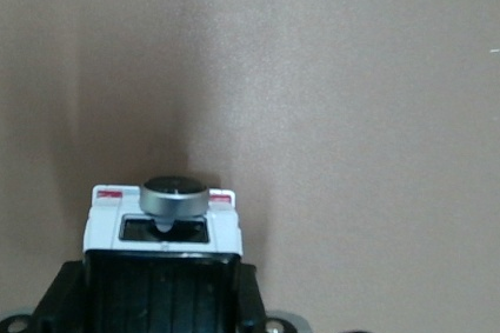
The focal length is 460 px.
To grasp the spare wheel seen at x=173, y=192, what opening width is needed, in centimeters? 2.0
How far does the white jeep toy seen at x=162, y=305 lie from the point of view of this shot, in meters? 0.126
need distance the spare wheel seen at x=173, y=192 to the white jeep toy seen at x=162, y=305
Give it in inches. 1.3
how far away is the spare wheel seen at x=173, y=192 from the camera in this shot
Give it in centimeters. 13.8
